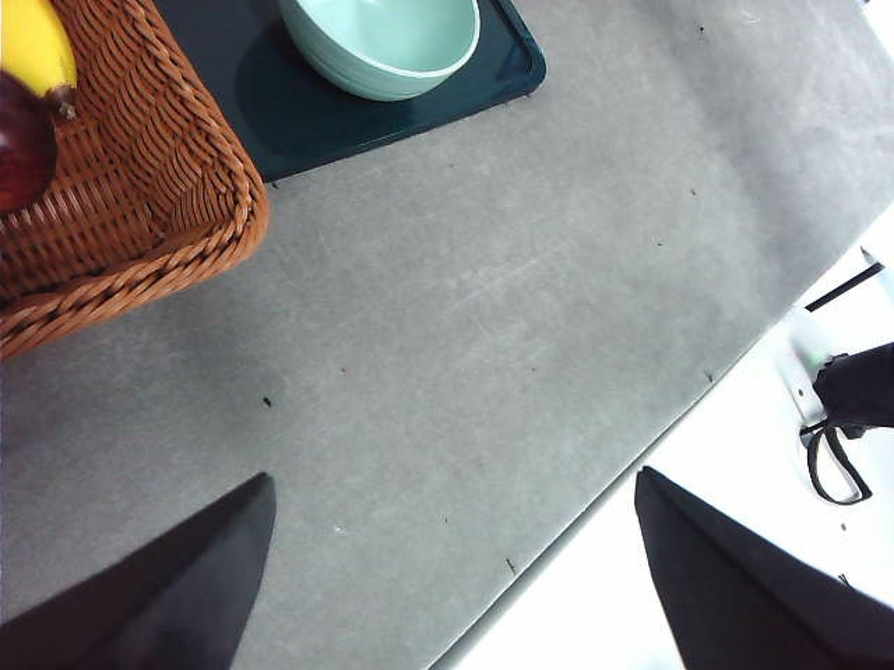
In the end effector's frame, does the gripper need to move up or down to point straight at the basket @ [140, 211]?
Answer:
up
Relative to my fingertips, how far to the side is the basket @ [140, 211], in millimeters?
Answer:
left by 153 mm
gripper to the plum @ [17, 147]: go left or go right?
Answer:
left
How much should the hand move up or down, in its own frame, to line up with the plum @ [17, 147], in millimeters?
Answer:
up by 54 mm
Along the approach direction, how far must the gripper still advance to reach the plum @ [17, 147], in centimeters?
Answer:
14.6 cm
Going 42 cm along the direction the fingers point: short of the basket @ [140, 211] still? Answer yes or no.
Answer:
no
